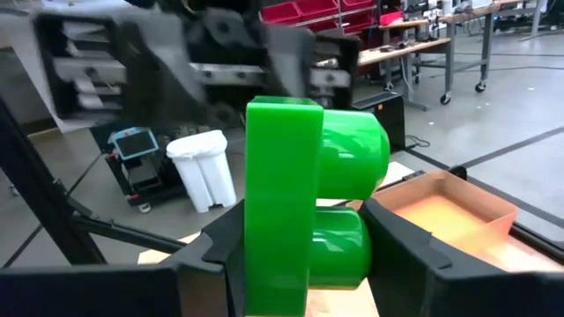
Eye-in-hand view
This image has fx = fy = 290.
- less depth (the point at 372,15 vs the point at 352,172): the point at 352,172
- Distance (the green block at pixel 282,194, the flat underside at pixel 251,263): 2.2 cm
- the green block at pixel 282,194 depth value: 7.6 cm
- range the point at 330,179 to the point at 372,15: 502.5 cm
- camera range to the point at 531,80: 348.0 cm
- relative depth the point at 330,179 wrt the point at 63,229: -35.9 cm
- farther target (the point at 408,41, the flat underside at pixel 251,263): the point at 408,41
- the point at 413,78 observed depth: 424.3 cm
